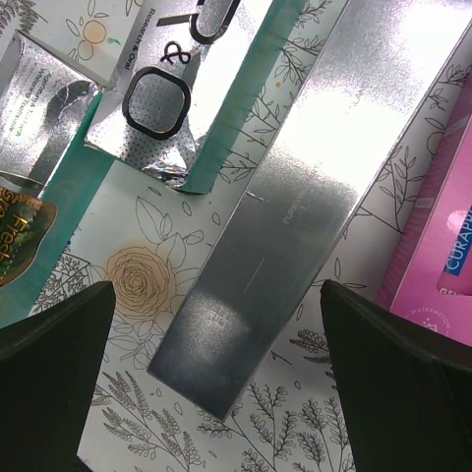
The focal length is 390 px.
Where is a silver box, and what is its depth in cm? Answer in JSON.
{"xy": [383, 56], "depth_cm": 12.2}
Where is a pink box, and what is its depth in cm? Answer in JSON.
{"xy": [458, 248], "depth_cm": 13.5}
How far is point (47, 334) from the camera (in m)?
0.092
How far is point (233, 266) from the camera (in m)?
0.141
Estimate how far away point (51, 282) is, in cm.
21.2
